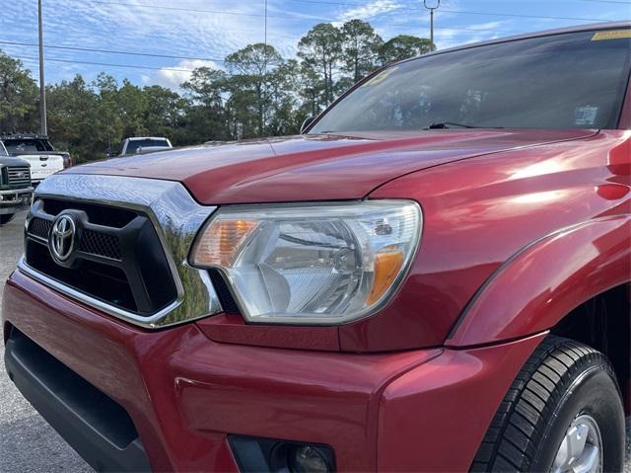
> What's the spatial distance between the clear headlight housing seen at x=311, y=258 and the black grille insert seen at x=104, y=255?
2.0 feet.
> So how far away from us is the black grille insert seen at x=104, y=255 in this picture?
7.5 feet.
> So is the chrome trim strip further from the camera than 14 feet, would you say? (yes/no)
No.
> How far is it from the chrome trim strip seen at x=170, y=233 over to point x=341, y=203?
1.3 feet.
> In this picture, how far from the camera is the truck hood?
7.4 feet.
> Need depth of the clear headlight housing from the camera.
6.5 feet.
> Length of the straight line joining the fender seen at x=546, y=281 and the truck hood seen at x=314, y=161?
2.1 feet.
